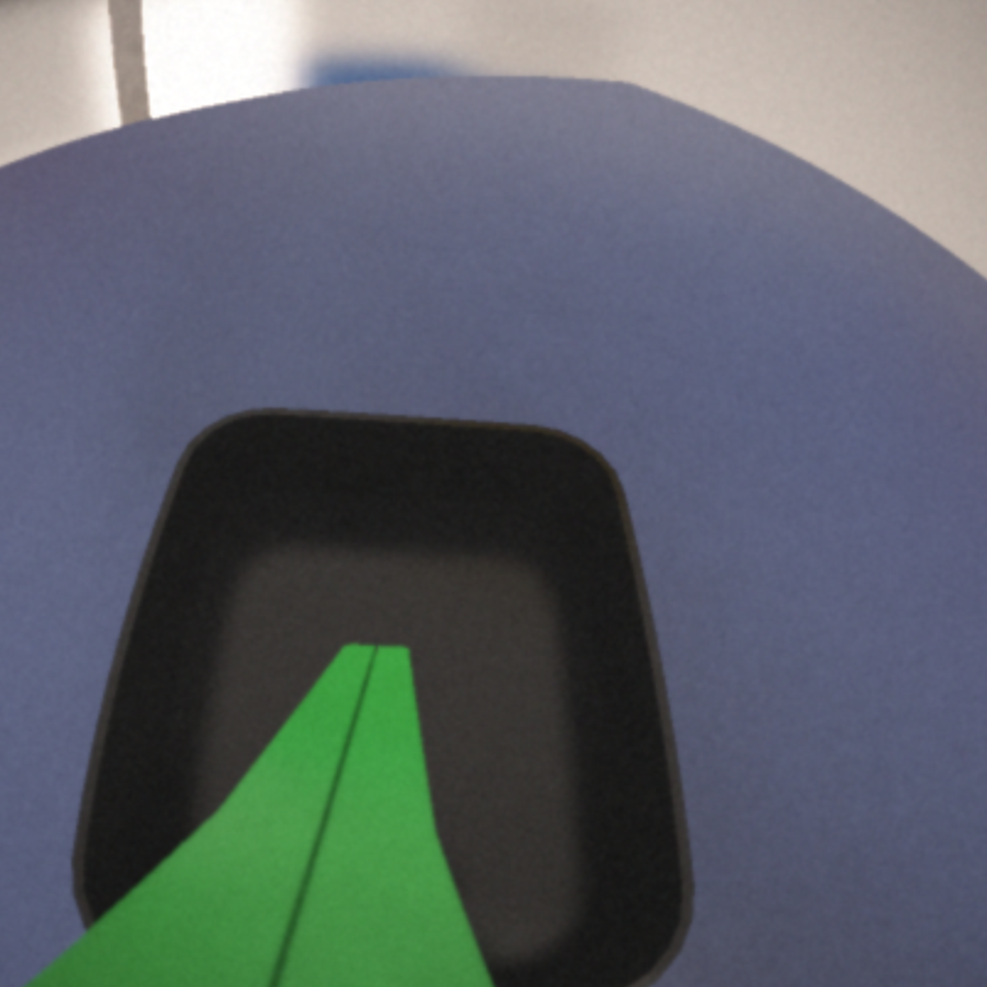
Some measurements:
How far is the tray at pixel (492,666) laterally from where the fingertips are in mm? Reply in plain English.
Centering the tool tip on the tray calls for a sideways translation of 28 mm right.
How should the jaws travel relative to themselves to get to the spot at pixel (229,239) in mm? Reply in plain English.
My fingers reach the spot at pixel (229,239) once I move 118 mm left, 149 mm up and 207 mm forward.
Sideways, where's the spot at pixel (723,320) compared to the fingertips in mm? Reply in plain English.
The left-right offset of the spot at pixel (723,320) with respect to the end effector is 174 mm right.
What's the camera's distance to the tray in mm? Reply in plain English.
The estimated depth of the tray from the camera is 154 mm.
